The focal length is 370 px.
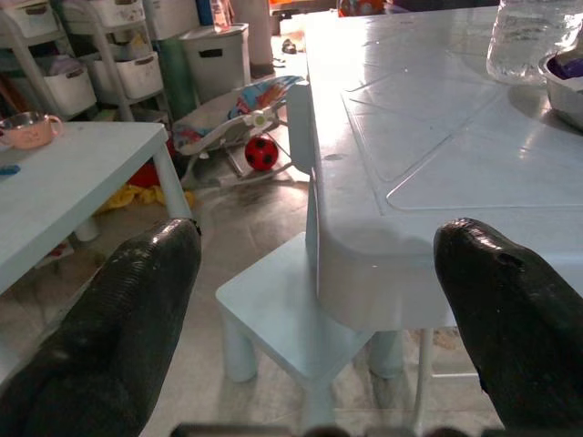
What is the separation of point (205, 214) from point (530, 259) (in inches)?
51.93

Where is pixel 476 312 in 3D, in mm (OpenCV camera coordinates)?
(40, 21, 80)

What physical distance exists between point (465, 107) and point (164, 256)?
0.283m

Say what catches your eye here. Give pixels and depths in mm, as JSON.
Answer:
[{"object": "small stool", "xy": [291, 309], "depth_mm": 693}]

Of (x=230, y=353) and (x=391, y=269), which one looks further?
(x=230, y=353)

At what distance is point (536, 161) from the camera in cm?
21.2

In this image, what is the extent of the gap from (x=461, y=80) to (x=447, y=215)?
9.41 inches

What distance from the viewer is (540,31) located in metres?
0.299

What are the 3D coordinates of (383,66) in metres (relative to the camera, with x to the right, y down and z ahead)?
(0.100, -0.171, 0.415)

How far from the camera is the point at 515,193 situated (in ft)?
0.599

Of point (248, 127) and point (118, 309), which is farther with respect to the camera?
point (248, 127)

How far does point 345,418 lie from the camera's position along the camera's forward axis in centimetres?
78.0

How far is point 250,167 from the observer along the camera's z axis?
1.547 metres

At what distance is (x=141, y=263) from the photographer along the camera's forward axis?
71mm

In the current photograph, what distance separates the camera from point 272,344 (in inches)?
24.66

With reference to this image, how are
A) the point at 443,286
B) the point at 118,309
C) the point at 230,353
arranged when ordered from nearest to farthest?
the point at 118,309
the point at 443,286
the point at 230,353

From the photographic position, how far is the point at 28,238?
0.630 metres
